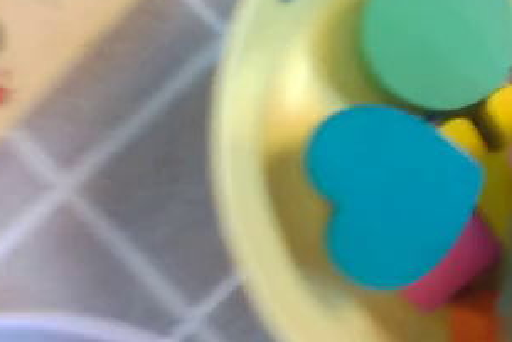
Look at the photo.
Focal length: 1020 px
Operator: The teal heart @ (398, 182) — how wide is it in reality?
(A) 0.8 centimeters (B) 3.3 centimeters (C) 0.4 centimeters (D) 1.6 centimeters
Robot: (B) 3.3 centimeters
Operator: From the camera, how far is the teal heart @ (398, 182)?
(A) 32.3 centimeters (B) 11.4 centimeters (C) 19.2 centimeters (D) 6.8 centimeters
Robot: (C) 19.2 centimeters
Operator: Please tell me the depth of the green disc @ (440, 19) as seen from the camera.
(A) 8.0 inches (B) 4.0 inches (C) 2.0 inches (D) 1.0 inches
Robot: (A) 8.0 inches
